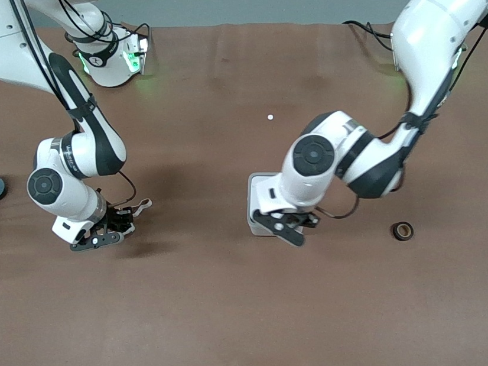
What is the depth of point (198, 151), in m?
1.217
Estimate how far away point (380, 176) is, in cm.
63.8
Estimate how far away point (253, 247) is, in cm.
110.1
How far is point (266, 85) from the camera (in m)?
1.283
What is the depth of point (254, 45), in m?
1.344
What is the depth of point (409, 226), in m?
1.095
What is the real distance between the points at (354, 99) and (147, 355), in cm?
97.7
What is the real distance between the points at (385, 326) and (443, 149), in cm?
56.6
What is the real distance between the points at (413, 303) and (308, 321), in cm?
28.5
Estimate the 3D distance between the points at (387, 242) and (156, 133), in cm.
78.0
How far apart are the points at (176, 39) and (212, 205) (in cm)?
64.1
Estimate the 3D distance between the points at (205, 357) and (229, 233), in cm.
33.6
